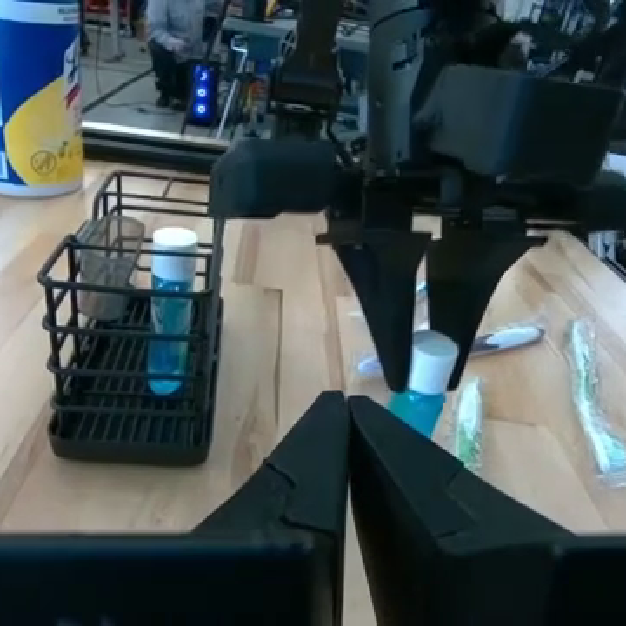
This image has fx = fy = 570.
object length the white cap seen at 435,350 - 0.028 meters
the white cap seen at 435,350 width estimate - 0.019 meters
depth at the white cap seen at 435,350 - 0.254 meters
